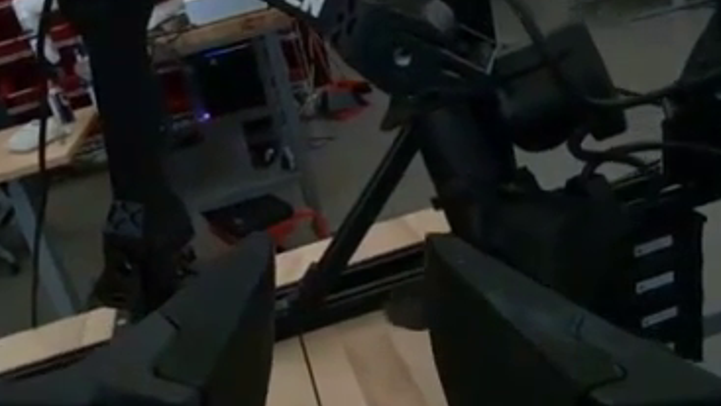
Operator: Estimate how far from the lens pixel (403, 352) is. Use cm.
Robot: 60.3 cm
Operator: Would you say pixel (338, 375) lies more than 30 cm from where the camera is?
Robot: yes
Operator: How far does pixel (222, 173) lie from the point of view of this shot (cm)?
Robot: 271.8 cm
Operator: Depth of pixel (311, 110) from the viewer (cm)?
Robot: 455.9 cm
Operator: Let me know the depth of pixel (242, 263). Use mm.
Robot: 91 mm
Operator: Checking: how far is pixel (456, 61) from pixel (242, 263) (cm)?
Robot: 33.7 cm
